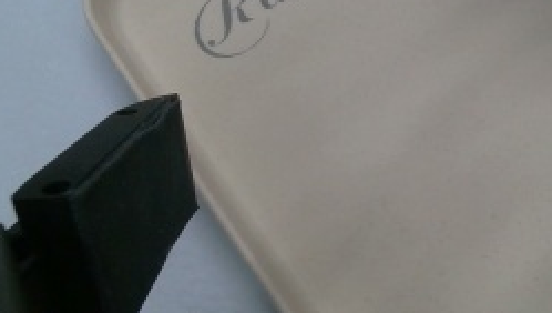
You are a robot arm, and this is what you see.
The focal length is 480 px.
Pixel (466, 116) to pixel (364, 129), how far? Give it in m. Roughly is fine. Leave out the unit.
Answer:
0.04
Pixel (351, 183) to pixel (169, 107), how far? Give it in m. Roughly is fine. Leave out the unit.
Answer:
0.08
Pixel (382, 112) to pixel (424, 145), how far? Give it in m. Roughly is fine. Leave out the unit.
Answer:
0.02
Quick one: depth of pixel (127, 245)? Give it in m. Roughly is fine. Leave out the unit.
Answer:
0.08
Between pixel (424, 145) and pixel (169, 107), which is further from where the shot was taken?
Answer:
pixel (424, 145)
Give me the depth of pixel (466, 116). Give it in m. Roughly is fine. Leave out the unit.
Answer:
0.17
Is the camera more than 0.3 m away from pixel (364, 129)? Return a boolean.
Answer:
False
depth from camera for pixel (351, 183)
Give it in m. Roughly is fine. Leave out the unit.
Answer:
0.16
